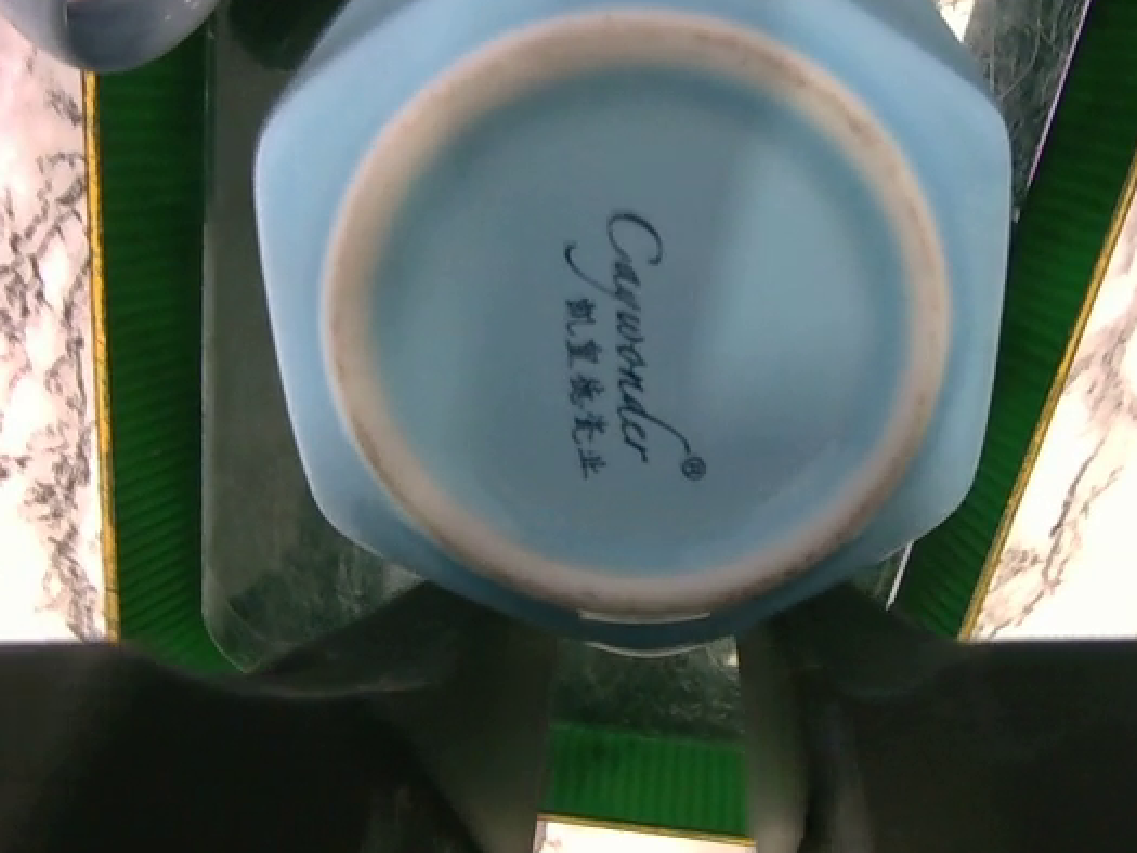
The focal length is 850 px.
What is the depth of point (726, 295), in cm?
8.2
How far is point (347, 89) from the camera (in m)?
0.078
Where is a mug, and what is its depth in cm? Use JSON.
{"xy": [635, 172], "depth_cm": 7.9}
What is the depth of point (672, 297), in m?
0.082
